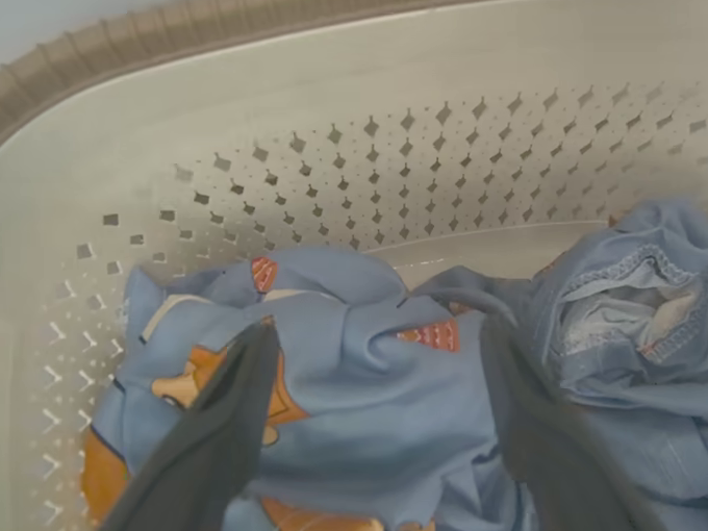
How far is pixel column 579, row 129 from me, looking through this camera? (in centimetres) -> Estimated at 16.3 centimetres.
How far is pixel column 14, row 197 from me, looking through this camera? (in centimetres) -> Estimated at 13.4 centimetres.
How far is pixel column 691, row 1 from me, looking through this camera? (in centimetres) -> Estimated at 13.3 centimetres.
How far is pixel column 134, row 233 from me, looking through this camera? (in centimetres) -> Estimated at 16.2 centimetres.
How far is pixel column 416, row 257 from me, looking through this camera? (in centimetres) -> Estimated at 21.3 centimetres.
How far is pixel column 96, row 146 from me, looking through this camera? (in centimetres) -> Estimated at 13.7 centimetres.
